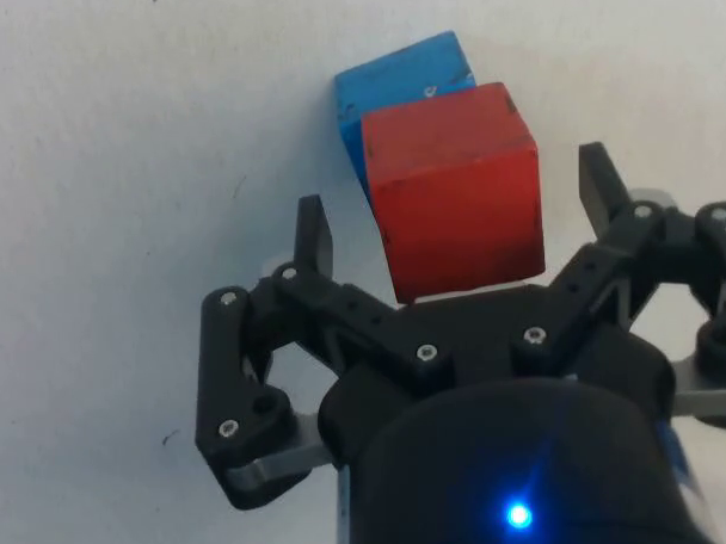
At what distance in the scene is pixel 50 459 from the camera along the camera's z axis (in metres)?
0.422

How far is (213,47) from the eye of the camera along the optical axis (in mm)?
284

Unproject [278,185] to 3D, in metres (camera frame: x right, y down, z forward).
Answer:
(-0.037, -0.038, 0.321)

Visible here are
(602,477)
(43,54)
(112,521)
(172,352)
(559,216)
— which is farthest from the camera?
(112,521)

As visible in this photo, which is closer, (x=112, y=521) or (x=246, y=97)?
(x=246, y=97)

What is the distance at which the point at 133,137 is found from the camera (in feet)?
0.999

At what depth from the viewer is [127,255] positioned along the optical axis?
340 millimetres

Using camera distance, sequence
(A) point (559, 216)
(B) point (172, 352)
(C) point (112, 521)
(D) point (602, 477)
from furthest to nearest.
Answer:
(C) point (112, 521) → (B) point (172, 352) → (A) point (559, 216) → (D) point (602, 477)

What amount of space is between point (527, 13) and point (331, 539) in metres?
0.355

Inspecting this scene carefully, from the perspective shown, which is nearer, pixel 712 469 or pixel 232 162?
pixel 232 162

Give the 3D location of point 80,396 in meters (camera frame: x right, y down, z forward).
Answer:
(-0.152, 0.067, 0.393)

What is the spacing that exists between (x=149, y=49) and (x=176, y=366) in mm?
169

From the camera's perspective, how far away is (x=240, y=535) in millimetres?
476

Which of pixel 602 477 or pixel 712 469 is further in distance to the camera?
pixel 712 469

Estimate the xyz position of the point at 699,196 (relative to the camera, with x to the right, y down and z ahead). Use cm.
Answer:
(15.5, -3.5, 33.8)

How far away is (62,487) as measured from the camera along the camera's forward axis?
1.434 ft

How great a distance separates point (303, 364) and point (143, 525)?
0.175 m

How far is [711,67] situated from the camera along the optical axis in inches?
11.85

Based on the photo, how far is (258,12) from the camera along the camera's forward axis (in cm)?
27.7

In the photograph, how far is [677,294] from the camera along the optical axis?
0.372 meters

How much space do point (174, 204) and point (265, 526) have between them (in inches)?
9.70

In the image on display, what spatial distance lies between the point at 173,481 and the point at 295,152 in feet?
0.773

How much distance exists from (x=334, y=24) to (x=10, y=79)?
0.128 m
